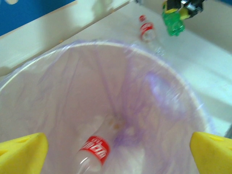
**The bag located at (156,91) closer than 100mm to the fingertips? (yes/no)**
no

